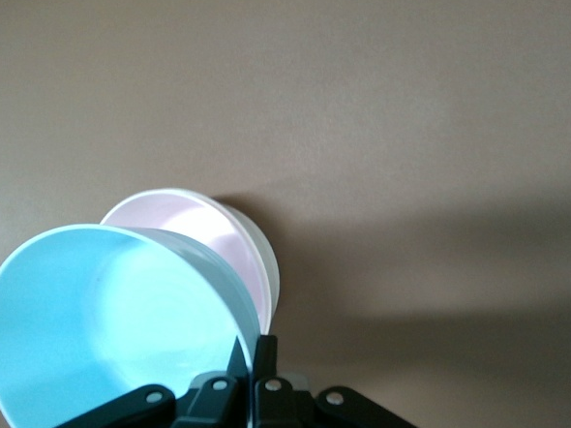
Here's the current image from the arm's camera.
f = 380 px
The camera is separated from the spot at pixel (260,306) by 21.4 cm.
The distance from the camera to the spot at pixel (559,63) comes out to 18.2 cm.
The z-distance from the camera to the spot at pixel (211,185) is 25.3 cm.
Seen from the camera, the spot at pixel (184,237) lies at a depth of 15.3 cm.
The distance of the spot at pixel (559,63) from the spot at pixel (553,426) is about 18.5 cm.
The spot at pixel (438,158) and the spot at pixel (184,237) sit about 14.0 cm from each other.
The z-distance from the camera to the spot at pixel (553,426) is 19.3 cm.
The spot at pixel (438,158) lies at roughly 20.4 cm from the camera.
